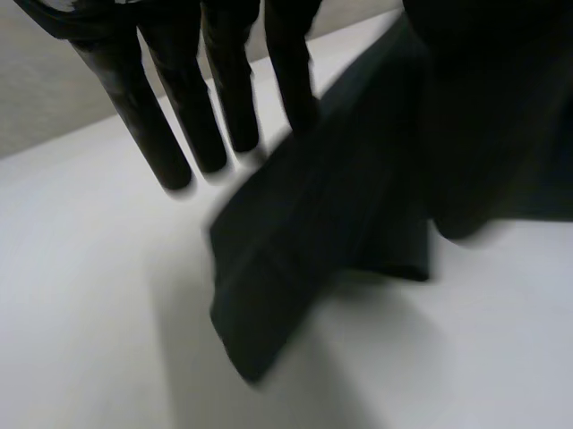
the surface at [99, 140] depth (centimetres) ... 51
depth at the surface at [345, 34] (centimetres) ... 66
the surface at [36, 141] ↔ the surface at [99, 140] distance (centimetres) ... 15
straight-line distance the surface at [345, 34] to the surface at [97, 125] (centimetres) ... 48
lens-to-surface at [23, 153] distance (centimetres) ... 55
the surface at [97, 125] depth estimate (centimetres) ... 58
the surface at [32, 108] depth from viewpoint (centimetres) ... 55
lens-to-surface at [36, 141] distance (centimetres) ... 57
